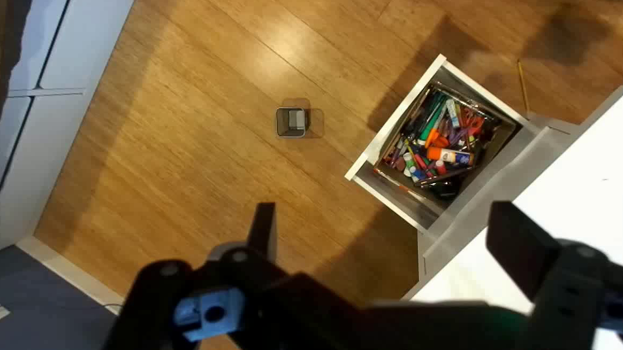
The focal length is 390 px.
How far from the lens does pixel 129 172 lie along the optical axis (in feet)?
5.24

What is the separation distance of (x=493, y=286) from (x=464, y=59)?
0.84m

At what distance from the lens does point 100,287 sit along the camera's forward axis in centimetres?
177.0

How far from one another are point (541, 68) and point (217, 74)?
104.7 cm

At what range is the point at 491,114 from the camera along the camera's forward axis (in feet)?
2.81

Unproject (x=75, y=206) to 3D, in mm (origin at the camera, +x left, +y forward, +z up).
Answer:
(1033, 1709, -139)

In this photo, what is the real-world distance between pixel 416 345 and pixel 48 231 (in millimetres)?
2113

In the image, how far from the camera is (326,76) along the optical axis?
132.1 centimetres

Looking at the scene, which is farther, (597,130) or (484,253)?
(484,253)

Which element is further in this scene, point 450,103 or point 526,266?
point 450,103

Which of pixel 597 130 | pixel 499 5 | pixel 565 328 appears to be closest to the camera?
pixel 565 328

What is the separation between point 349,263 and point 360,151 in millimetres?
429

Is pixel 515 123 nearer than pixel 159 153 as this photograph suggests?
Yes

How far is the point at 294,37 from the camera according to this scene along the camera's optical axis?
4.297ft

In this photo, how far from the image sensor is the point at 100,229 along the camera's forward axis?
5.608 ft

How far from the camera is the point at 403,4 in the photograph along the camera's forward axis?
1216 millimetres

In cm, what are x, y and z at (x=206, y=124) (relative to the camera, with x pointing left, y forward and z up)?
(39.3, 146.2, 19.0)

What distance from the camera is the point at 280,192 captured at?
1.47m

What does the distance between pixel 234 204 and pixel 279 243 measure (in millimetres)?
230

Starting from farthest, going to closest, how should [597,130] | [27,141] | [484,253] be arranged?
[27,141] → [484,253] → [597,130]

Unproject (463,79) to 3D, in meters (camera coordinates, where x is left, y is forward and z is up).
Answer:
(-0.311, 0.810, 0.197)

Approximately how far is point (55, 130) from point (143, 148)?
314mm

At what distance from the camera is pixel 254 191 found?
148.9 cm
